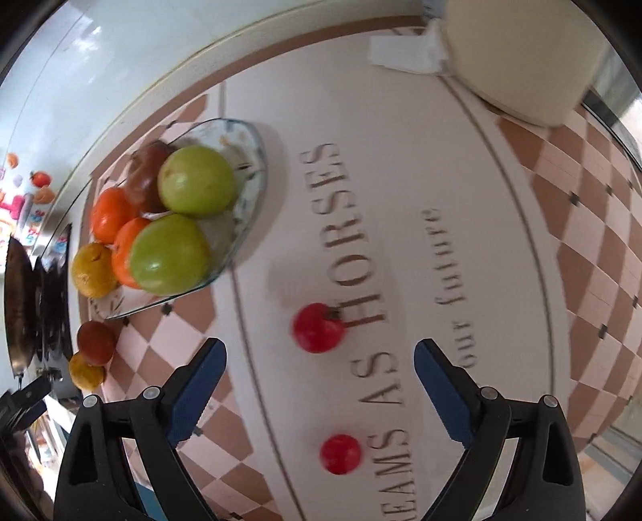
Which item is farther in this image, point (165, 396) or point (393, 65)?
point (393, 65)

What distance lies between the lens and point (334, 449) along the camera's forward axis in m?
0.131

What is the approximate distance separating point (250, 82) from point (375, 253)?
243 millimetres

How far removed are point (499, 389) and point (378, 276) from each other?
0.124 m

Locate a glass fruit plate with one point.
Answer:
(251, 192)

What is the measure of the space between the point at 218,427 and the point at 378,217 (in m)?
0.216

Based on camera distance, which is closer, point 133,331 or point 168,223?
point 168,223

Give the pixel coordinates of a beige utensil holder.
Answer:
(522,56)

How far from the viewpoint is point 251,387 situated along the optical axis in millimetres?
171

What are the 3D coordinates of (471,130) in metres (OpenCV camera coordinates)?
(0.125, -0.118, 0.151)

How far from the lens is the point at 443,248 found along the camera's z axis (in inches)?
5.90

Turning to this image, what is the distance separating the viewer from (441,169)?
0.155 m

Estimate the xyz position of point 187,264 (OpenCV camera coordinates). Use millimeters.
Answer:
(-82, -5, 138)

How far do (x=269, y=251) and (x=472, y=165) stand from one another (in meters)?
0.169

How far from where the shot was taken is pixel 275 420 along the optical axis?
16.3cm

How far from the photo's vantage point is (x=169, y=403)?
62 mm

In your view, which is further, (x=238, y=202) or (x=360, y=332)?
(x=238, y=202)

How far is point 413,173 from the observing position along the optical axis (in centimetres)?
16.0

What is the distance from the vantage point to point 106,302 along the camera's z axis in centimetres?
20.7

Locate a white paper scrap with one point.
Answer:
(401, 52)
